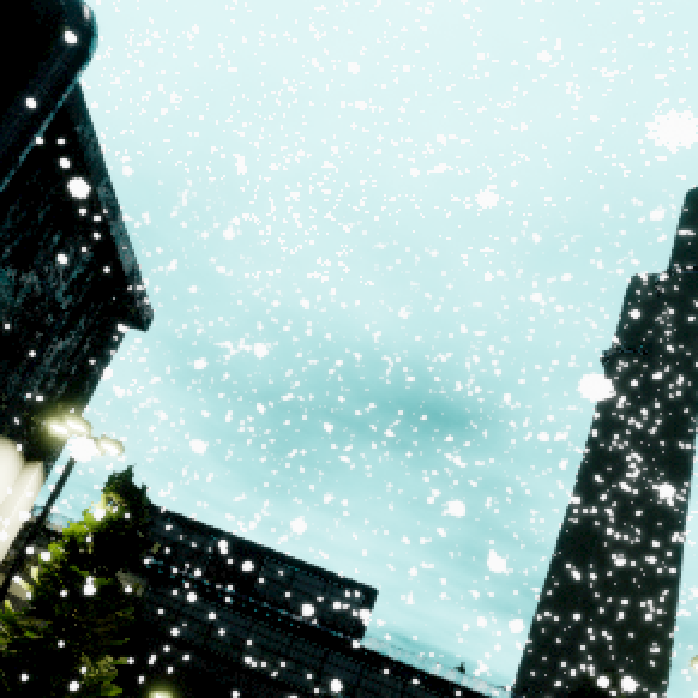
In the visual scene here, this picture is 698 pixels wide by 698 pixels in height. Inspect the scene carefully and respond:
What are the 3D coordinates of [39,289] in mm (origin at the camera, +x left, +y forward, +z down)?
(9088, 21669, -1694)

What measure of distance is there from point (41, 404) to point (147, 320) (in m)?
5.39

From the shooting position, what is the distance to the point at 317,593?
28.5 metres

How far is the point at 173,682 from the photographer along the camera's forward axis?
23.7 meters

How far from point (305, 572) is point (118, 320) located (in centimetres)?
1178

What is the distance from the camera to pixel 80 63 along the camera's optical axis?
16.8m

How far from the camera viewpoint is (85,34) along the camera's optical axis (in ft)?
55.5

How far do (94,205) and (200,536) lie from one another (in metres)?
13.9

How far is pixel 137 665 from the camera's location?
78.3 ft

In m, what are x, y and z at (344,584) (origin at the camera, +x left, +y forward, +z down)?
(0.30, 28.64, 9.00)

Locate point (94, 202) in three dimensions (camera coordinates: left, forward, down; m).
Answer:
(7.34, 21.57, -4.10)

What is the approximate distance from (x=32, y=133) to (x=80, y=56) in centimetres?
227

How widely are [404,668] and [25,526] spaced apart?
13971 millimetres

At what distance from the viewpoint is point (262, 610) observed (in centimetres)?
2492

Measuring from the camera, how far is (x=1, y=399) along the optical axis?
21029 mm

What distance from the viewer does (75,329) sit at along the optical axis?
24289 millimetres

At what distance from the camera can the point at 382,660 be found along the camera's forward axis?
2452 centimetres

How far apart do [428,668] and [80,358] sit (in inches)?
647
